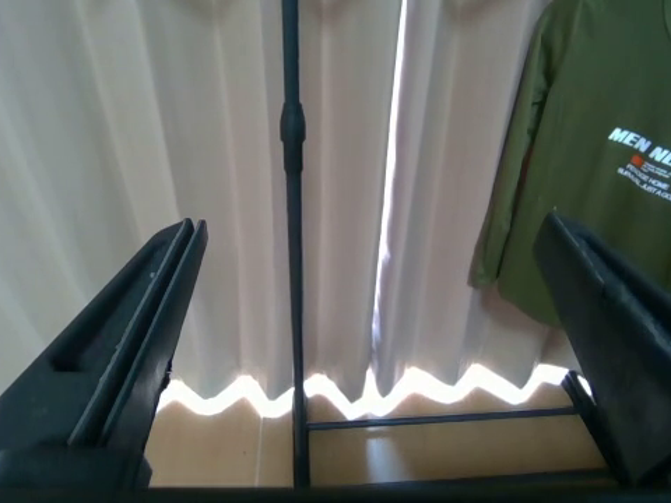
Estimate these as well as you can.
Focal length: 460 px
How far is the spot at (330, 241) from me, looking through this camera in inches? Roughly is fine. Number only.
37
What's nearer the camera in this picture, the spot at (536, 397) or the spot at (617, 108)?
spot at (617, 108)
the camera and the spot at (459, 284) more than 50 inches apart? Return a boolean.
false
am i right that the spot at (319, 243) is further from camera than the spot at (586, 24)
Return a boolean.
true
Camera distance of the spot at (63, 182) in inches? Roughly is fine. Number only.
32
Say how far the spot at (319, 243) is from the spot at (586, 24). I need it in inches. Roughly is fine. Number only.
23
